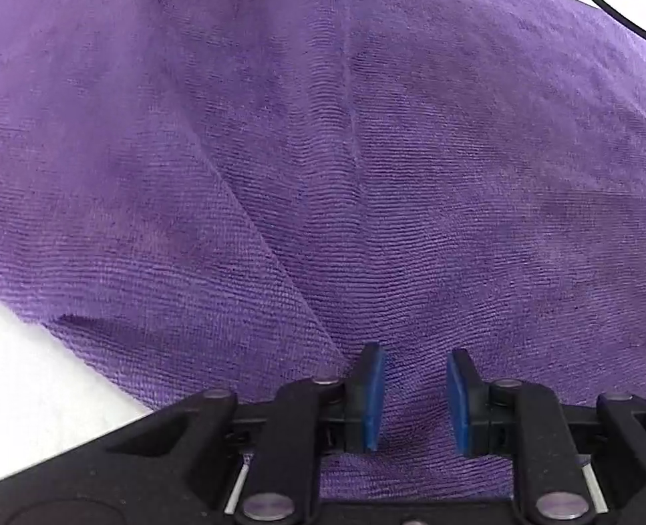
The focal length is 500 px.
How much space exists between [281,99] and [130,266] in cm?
9.3

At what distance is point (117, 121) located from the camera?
0.581 ft

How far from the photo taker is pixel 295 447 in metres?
0.078

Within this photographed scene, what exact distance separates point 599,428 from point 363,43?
0.206 m

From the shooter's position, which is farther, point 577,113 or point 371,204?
point 577,113

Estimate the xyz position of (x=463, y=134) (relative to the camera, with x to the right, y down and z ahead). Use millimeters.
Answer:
(66, -62, 227)

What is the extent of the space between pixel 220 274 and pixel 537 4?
29.0 centimetres

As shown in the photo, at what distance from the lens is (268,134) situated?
7.68 inches

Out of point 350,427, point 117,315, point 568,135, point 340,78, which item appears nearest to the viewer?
point 350,427

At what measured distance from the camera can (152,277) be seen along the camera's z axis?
0.534 ft

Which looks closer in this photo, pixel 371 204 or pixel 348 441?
pixel 348 441

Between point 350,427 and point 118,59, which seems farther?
point 118,59

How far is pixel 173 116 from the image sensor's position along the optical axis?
0.185m

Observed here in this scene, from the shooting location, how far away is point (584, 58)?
29.0 cm

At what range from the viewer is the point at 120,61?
0.186 meters

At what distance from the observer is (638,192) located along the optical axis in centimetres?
25.7

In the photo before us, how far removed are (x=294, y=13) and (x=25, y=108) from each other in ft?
0.438

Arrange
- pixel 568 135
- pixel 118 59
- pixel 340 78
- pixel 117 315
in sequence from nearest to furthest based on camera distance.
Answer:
pixel 117 315, pixel 118 59, pixel 340 78, pixel 568 135

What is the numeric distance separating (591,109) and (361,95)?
6.36 inches

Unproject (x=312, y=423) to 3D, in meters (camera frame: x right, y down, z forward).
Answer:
(-0.002, 0.029, 0.088)

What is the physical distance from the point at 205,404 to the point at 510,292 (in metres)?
0.151

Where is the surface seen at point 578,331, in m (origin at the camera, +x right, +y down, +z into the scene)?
(0.117, 0.034, 0.208)

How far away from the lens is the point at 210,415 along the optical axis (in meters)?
0.090
